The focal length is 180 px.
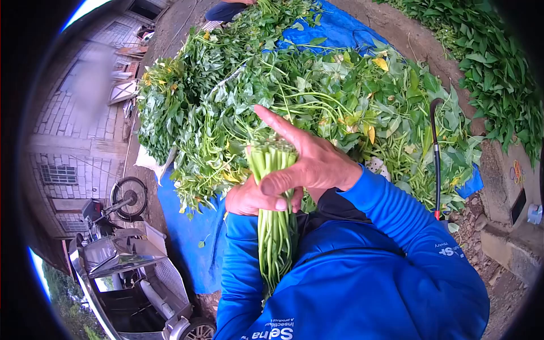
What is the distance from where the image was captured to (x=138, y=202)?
1.68 m

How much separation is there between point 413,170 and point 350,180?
0.55m

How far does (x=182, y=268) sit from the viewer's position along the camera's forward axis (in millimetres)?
1279

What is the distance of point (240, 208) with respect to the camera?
0.986 ft

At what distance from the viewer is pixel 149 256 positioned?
1.06 metres

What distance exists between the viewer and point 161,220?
1.46 m

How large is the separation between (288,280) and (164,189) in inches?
64.57

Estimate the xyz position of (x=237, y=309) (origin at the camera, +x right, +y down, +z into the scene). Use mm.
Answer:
(-100, 262, 256)

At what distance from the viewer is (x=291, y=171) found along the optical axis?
0.712 ft

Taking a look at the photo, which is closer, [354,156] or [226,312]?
[226,312]

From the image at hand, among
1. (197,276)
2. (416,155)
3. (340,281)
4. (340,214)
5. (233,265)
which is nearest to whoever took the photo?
(340,281)

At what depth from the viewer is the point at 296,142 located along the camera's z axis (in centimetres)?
24.0

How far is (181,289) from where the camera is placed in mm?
1094

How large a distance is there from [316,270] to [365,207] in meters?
0.16

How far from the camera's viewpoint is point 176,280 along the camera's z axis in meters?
1.12

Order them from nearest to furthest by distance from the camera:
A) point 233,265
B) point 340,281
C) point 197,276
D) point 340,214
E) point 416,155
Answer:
point 340,281 < point 233,265 < point 340,214 < point 416,155 < point 197,276

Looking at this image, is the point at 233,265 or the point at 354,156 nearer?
the point at 233,265

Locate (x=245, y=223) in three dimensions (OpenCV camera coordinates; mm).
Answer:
(-83, 95, 326)

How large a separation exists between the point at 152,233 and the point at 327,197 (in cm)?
159.5

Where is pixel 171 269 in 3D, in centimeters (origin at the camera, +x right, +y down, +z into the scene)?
(-104.5, 84.8, 113.3)

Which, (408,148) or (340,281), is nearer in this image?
(340,281)

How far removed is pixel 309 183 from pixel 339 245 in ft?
0.68

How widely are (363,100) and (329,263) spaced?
0.62 metres
